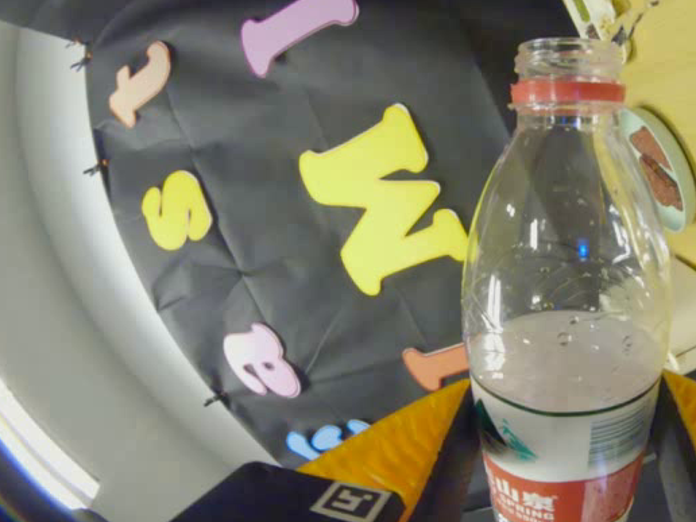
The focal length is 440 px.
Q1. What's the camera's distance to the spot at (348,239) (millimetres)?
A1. around 910 mm

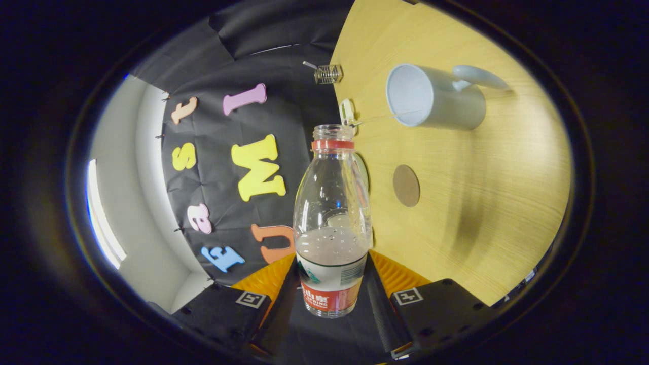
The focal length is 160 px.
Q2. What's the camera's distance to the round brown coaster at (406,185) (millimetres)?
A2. around 303 mm

